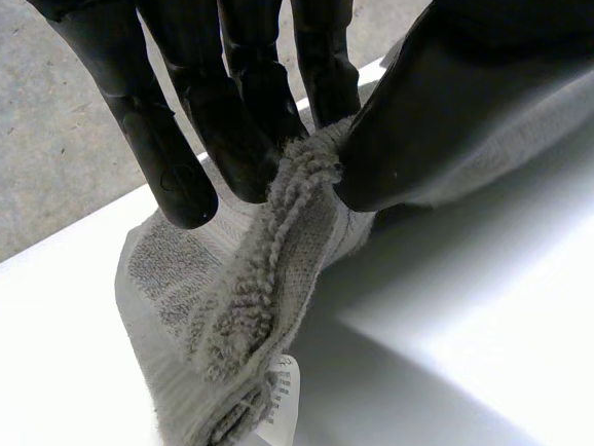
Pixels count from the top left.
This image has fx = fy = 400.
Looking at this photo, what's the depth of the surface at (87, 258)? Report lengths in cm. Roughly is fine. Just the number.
52
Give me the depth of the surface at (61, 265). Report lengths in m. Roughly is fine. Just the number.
0.52
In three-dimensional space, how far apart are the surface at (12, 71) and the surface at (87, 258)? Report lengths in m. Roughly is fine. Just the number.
0.28
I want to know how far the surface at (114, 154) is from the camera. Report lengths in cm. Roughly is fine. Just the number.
64
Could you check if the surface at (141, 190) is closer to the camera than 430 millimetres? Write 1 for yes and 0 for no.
0
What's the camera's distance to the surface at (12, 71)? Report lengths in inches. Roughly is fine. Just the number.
22
